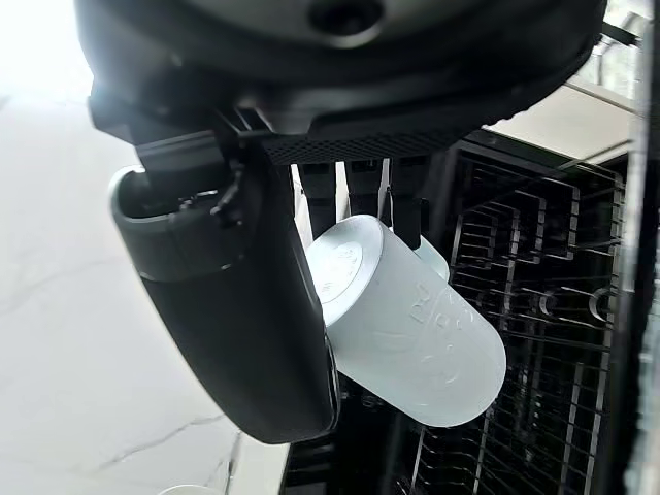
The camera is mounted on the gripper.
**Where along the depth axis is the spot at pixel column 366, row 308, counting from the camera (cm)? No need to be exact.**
I'd say 10 centimeters.

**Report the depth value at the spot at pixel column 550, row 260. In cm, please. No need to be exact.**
The camera is 36 centimeters from the spot at pixel column 550, row 260.

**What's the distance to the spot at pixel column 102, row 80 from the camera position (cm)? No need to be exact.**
It's about 4 centimeters away.

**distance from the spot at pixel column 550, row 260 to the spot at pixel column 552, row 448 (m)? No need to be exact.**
The distance is about 0.21 meters.

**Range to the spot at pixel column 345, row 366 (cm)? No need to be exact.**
11 centimeters or so.

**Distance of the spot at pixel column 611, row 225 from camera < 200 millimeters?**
Nope.

